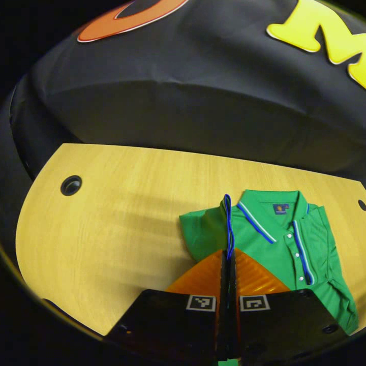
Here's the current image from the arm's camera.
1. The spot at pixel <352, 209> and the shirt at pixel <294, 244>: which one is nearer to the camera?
The shirt at pixel <294, 244>
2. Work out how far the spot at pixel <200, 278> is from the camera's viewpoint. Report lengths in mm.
Approximately 91 millimeters
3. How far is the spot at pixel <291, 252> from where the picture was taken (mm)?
Approximately 207 millimeters
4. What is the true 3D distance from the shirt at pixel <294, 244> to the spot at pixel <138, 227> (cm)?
Approximately 26.7 centimeters
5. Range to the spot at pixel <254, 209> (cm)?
Approximately 26.1 centimeters
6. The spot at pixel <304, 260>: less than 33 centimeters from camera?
Yep
